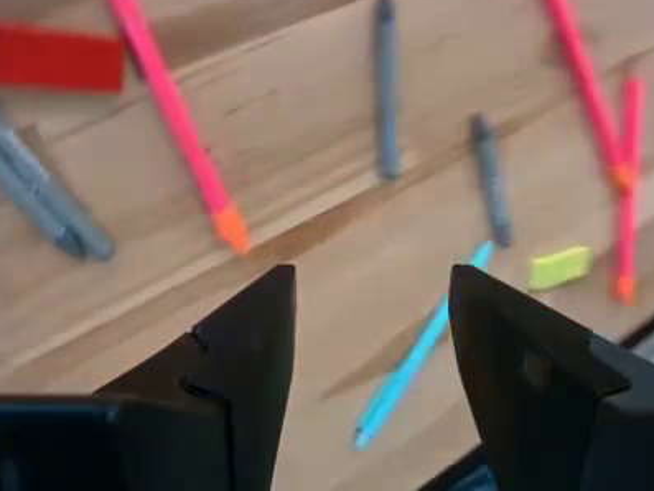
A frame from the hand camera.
> Which side of the red eraser seen at 45,58 do I nudge, left or right, so it ends up farther from the middle of the image?
right
> If a detector's box slid from the red eraser seen at 45,58 onto the pink pencil seen at 158,79 by mistake, did it slide left or right?
right
